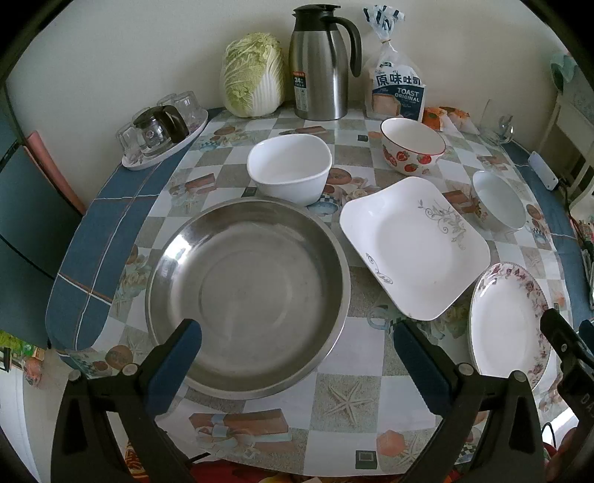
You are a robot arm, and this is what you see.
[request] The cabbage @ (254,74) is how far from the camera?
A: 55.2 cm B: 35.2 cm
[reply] B: 35.2 cm
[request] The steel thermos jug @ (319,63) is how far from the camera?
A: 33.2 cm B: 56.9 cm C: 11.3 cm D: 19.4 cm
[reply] A: 33.2 cm
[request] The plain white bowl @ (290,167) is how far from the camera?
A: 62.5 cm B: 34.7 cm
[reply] B: 34.7 cm
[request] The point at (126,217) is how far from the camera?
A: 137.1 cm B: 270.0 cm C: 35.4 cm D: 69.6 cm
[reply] C: 35.4 cm
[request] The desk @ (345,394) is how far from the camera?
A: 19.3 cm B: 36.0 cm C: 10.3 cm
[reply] A: 19.3 cm
